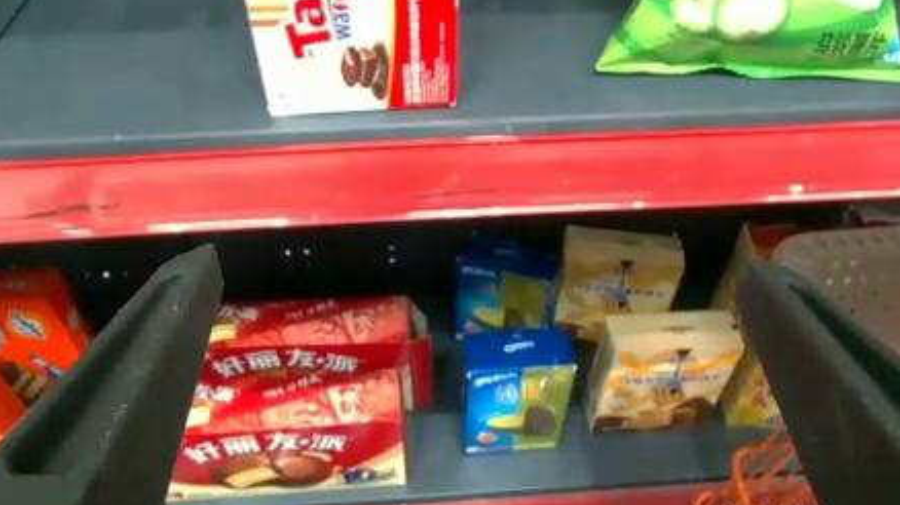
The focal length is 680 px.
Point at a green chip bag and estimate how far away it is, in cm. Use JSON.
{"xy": [765, 5], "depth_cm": 32.0}
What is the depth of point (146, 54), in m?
0.363
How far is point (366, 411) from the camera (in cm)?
54.1
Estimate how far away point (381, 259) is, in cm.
74.2
